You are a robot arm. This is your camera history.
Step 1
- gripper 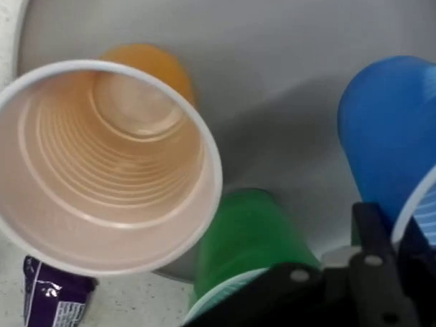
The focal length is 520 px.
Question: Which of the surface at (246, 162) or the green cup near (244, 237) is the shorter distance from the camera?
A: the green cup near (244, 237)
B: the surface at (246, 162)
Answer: A

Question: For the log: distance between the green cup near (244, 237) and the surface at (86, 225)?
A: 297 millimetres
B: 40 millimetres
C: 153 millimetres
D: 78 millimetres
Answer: D

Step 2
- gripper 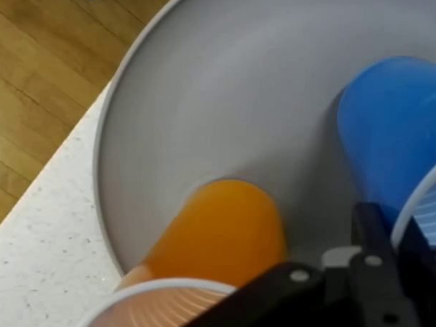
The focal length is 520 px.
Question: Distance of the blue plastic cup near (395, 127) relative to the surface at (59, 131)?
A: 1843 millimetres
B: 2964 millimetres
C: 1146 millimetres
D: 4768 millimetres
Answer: C

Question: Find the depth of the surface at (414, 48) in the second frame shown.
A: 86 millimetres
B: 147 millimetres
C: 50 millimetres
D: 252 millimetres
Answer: D

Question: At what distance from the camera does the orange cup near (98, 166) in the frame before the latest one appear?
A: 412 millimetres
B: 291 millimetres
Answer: B

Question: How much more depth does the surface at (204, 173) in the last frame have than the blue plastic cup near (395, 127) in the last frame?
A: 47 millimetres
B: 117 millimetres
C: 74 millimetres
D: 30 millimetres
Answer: B

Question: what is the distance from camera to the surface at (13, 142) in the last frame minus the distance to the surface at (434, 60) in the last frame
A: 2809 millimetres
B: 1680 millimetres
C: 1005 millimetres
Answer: C

